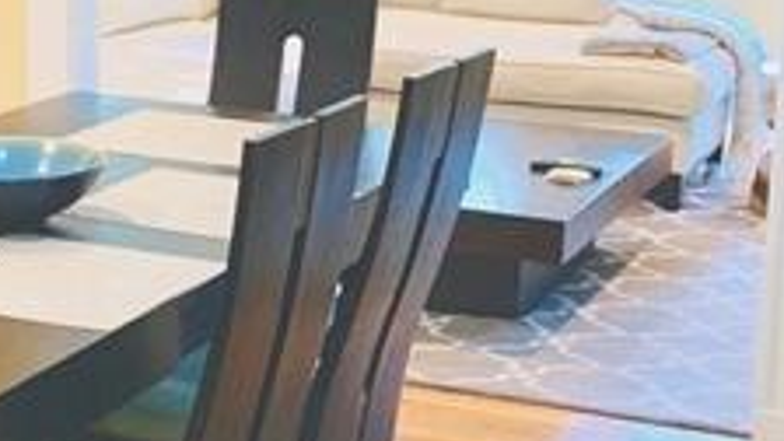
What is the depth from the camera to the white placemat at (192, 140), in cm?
364.9
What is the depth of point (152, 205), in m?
3.145
